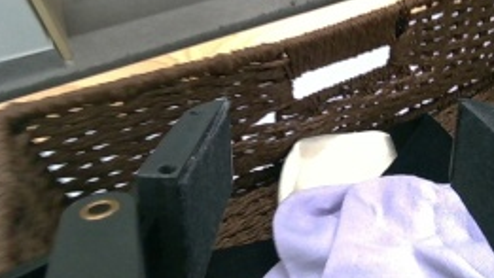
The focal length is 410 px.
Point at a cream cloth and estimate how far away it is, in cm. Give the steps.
Location: (337, 161)
Endpoints: (281, 173), (392, 144)
Apparent span = sqrt((392 - 281)**2 + (173 - 144)**2) = 115 px
Actual span ~ 8.3 cm
Distance from the camera = focal length * actual span / apparent span = 410 * 8.3 / 115 = 29.6 cm
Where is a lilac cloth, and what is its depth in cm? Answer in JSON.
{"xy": [375, 258], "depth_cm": 21.5}
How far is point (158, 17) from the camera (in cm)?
159.3
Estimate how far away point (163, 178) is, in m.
0.069
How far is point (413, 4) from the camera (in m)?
0.269
